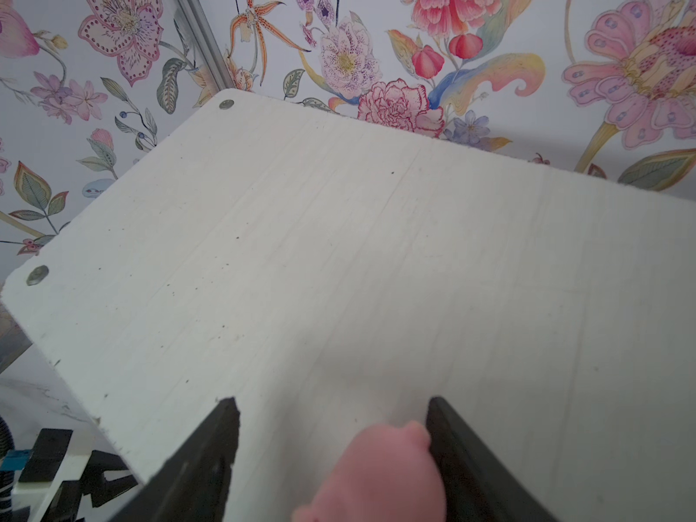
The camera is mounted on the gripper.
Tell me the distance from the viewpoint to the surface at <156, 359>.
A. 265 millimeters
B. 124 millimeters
B. 124 millimeters

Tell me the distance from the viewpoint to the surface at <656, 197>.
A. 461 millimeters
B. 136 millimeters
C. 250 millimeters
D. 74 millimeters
B. 136 millimeters

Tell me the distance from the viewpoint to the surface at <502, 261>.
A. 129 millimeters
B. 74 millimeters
A. 129 millimeters

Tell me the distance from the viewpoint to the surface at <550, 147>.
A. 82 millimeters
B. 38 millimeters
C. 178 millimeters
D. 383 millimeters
D. 383 millimeters

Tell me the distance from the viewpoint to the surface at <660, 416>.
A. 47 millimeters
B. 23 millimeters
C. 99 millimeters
C. 99 millimeters

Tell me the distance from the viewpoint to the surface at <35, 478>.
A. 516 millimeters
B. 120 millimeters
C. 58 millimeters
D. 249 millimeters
D. 249 millimeters

